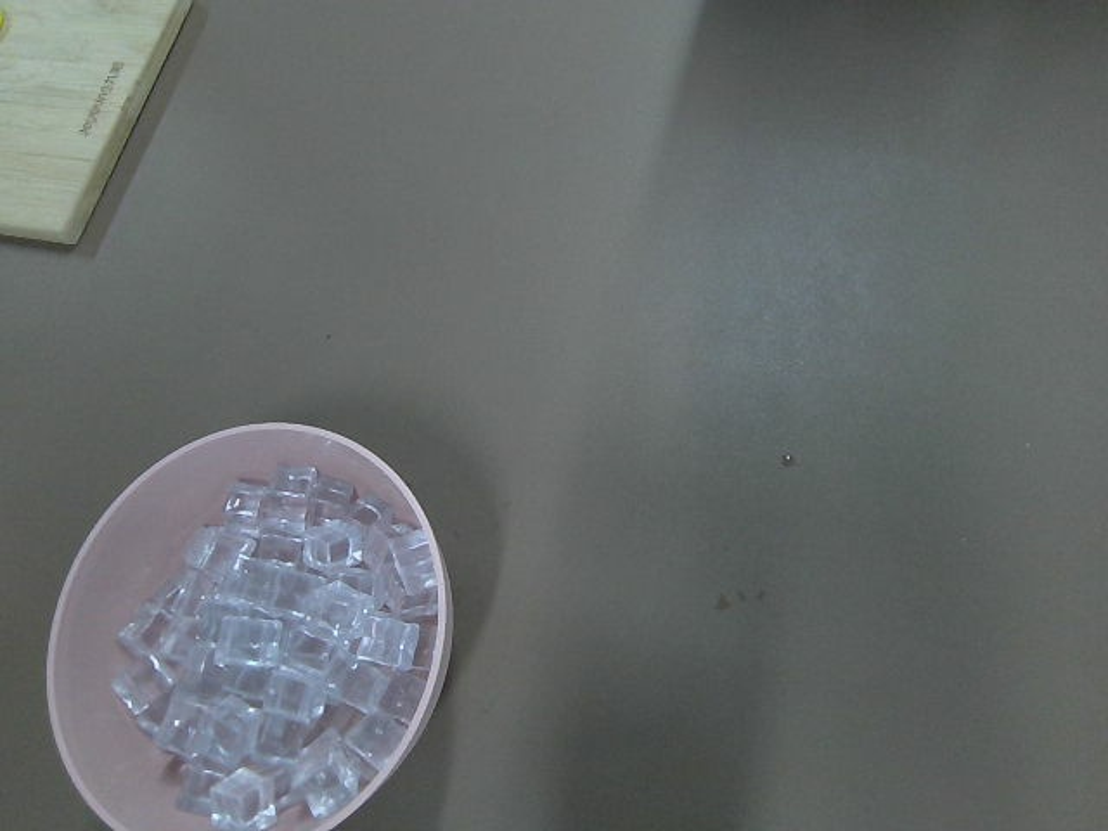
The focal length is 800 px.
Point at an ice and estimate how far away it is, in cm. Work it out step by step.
Location: (244, 795)
Endpoints: (212, 802), (272, 797)
Size in the image = √((272 − 212)² + (802 − 797)²) = 60 px
Real size ≈ 2.7 cm
Depth = focal length × real size / size in the image = 800 × 2.7 / 60 = 36.0 cm
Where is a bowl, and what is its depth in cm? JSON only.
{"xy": [116, 769], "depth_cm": 38.1}
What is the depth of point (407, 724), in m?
0.38
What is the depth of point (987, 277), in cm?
46.8
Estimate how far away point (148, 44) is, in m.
0.64
